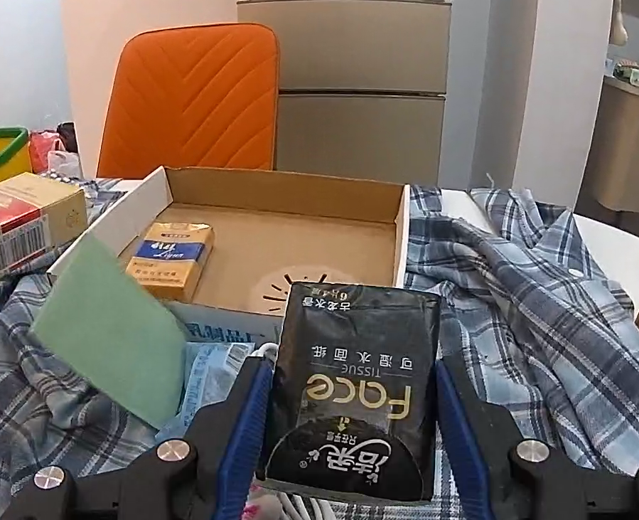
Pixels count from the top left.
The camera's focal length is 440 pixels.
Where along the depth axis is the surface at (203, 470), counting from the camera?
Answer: 3 inches.
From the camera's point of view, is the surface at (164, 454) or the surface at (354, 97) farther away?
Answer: The surface at (354, 97).
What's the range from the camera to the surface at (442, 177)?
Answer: 65 inches.
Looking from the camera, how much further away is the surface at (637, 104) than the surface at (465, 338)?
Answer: 28 inches.
